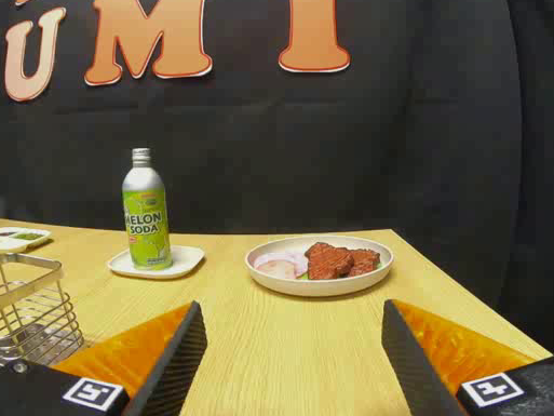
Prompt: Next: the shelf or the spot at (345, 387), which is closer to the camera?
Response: not in view

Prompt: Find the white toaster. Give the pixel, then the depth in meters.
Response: white toaster not visible

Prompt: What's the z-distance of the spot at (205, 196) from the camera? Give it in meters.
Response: 0.802

